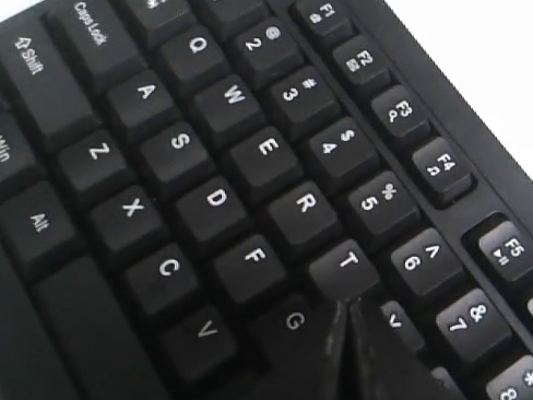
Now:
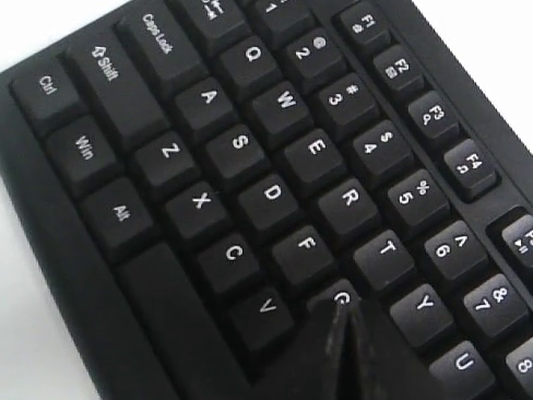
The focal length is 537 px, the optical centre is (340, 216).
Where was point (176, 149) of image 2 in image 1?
[106, 149]
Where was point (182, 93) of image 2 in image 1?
[116, 88]
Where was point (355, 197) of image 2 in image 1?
[312, 202]
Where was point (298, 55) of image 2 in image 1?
[249, 46]
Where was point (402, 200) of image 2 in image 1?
[365, 206]
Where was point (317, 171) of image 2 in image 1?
[268, 173]
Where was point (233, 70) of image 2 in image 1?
[174, 63]
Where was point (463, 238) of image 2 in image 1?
[435, 249]
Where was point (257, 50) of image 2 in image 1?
[202, 41]
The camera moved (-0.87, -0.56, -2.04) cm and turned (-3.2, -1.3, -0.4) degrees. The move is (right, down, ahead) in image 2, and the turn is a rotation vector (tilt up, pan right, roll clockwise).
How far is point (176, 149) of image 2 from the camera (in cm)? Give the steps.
In image 1: (106, 149)
Lens distortion: small
Corrected for the turn = (106, 149) rotated by (3.2, 1.3, 0.4) degrees = (119, 117)
Disparity in x = 119 − 176 = -57 px
Pixels from centre = 119 − 340 = -221 px
Depth = (focal length × move right − pixels from centre × move ahead) / disparity = (537 × (-0.87) − (-221) × (-2.04)) / (-57) = (-467.19 − 450.84) / (-57) = -918.03 / (-57) = 16.1 cm
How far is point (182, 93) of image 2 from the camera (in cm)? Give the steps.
In image 1: (116, 88)
Lens distortion: small
Corrected for the turn = (116, 88) rotated by (3.2, 1.3, 0.4) degrees = (128, 56)
Disparity in x = 128 − 182 = -54 px
Pixels from centre = 128 − 340 = -212 px
Depth = (focal length × move right − pixels from centre × move ahead) / disparity = (537 × (-0.87) − (-212) × (-2.04)) / (-54) = (-467.19 − 432.48) / (-54) = -899.67 / (-54) = 16.7 cm
